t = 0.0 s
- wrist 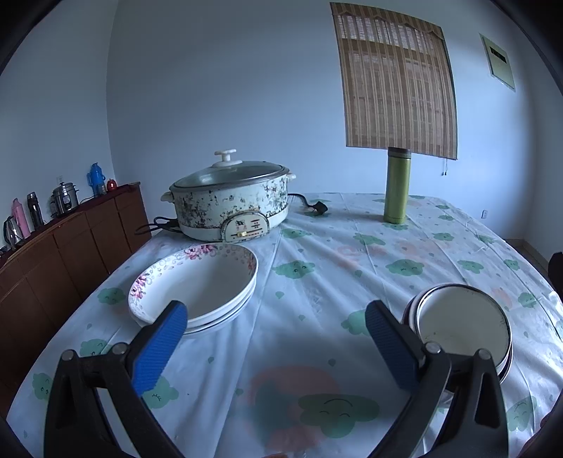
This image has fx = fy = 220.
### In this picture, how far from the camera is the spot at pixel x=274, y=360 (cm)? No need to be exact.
19

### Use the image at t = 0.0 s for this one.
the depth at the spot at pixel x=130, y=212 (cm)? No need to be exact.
190

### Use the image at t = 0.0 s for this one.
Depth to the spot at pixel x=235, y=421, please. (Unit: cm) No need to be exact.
13

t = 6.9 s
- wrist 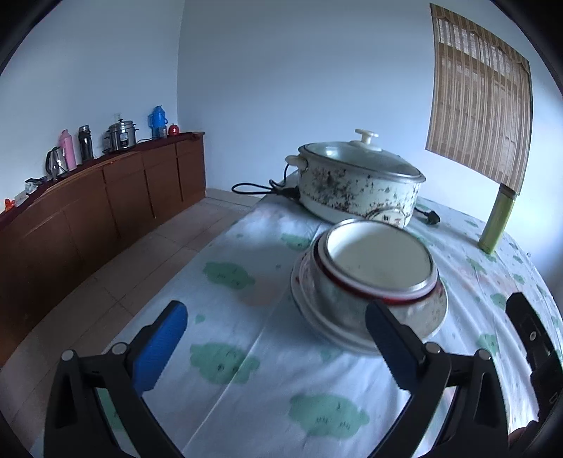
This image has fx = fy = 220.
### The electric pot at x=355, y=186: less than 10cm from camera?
No.

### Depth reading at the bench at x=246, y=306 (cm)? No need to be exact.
23

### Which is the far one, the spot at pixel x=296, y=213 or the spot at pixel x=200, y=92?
spot at pixel x=200, y=92

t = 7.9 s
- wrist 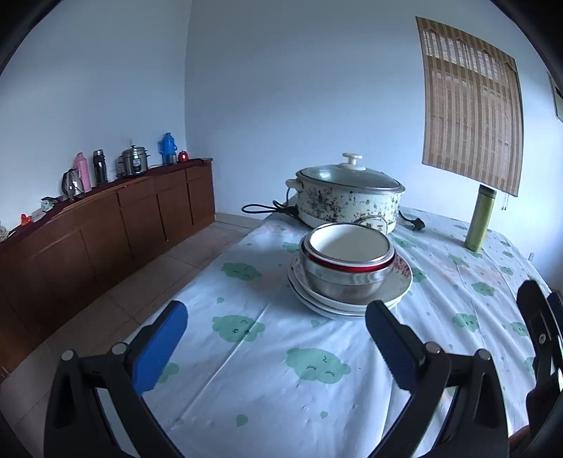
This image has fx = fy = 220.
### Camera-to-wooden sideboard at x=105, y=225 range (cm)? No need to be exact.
129

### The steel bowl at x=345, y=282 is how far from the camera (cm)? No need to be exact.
22

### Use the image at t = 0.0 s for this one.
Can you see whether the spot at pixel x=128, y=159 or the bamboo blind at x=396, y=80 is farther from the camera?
spot at pixel x=128, y=159

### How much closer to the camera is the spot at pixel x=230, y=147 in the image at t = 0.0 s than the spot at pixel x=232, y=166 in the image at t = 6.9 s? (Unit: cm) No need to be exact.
37

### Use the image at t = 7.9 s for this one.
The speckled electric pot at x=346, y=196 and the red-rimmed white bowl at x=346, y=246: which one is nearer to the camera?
red-rimmed white bowl

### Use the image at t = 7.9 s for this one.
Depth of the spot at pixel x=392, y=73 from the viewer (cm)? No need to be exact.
118

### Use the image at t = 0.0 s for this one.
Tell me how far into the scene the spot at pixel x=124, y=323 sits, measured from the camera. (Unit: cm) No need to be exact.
23

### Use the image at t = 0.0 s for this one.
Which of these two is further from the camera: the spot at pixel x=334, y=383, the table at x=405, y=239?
table at x=405, y=239

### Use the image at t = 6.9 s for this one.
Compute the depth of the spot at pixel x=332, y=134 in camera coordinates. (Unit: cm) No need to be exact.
159

